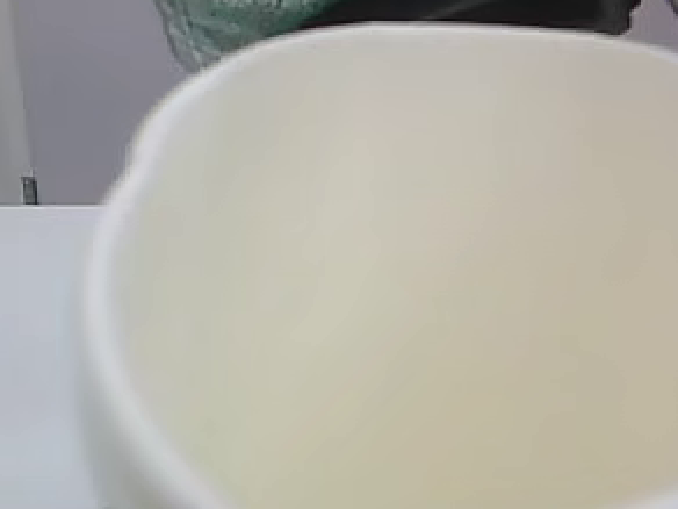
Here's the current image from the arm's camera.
Work out how far the point at (101,45) is from the camera's viewpoint.
1.59 m
How far back from the lens is the point at (68,194)?
1.68 m
At what distance from the camera does the point at (31,84) appear?
1.61 m
How far off is the point at (35,131) from whoever took this picture?
1.64 m
Where along the depth axis is the point at (145,82), counting from the camera?
1.63 m
What is the direct line distance between the point at (145,82) and the point at (68,194)?
0.20 m
